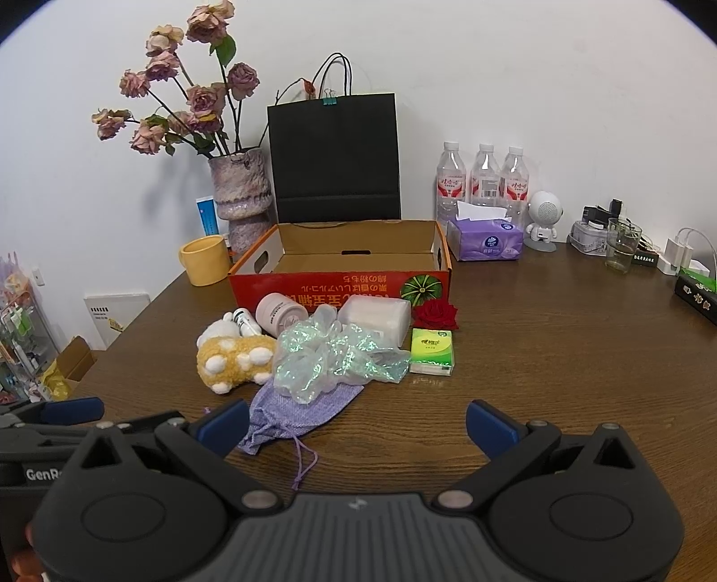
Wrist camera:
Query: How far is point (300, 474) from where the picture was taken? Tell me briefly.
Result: Around 27.4 cm.
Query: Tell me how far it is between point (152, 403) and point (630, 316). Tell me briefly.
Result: Around 74.1 cm.
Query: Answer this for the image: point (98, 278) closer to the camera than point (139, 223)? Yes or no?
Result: No.
